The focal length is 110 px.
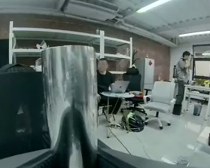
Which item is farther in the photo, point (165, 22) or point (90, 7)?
point (165, 22)

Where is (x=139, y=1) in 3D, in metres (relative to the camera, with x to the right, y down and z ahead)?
(1.066, -2.305, 2.938)

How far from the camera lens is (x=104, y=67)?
86.62 inches

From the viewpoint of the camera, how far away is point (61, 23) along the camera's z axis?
9.462 ft

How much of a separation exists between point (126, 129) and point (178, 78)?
259.2 centimetres

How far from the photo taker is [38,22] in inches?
98.97

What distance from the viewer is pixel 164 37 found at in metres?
5.684

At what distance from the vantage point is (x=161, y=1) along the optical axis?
7.536ft

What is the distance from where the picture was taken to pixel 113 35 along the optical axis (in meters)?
3.976

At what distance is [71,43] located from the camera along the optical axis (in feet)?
9.949

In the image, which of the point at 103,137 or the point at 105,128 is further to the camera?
the point at 105,128

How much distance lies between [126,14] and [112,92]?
288.1 cm

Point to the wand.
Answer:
(69, 106)

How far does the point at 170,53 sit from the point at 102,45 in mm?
5160

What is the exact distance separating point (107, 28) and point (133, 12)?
984mm

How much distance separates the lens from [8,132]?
382 millimetres

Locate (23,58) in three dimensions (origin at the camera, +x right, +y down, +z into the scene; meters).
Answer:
(-1.907, -0.666, 2.277)

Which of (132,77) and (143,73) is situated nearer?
(132,77)
